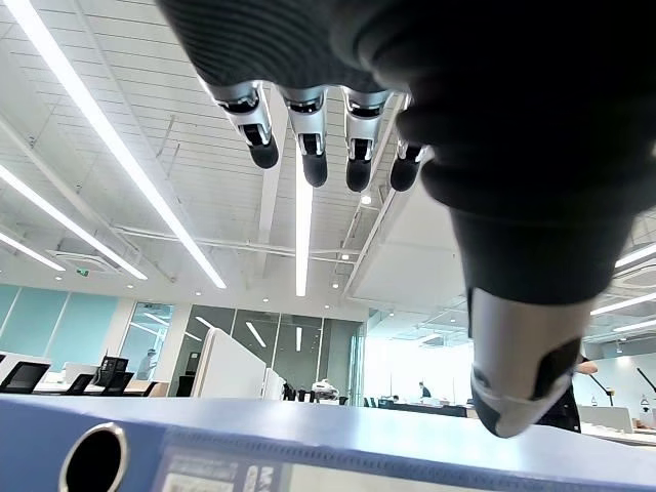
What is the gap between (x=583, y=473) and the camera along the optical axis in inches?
3.98

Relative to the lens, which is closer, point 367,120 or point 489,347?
point 489,347

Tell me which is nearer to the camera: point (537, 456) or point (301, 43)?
point (301, 43)

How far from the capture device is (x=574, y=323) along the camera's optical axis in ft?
0.213

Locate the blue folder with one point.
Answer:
(309, 451)

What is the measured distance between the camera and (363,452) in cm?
9.3

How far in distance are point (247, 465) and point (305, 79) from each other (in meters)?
0.101

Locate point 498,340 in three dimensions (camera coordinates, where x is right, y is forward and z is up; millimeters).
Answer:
(36, 72, -17)

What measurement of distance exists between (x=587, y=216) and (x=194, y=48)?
0.079m

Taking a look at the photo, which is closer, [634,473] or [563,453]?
[634,473]

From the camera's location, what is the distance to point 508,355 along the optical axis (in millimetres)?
73

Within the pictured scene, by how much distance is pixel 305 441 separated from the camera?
3.85 inches

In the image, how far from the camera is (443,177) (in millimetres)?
58

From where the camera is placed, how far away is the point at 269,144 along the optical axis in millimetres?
160

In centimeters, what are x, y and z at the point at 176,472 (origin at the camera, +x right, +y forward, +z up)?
(-4.5, 9.2, -5.9)

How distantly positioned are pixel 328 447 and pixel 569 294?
7.3 cm

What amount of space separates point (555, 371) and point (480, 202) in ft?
0.148

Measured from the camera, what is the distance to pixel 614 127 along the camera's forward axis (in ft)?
0.145
